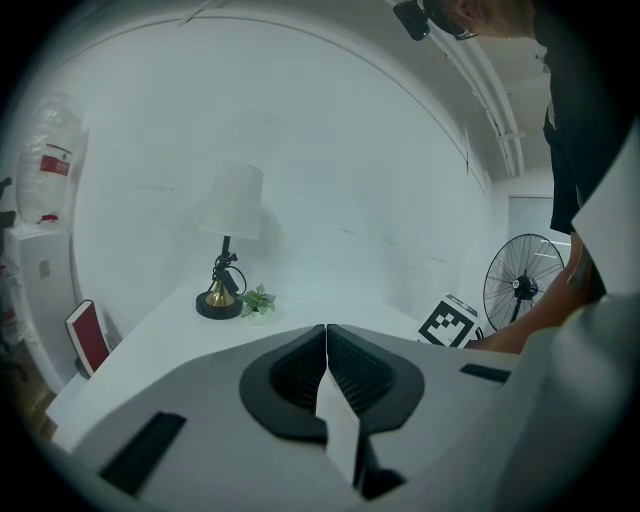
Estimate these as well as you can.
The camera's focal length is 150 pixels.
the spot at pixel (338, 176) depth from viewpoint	564 mm.
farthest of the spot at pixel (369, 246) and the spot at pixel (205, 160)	The spot at pixel (369, 246).
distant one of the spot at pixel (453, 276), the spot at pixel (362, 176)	The spot at pixel (453, 276).
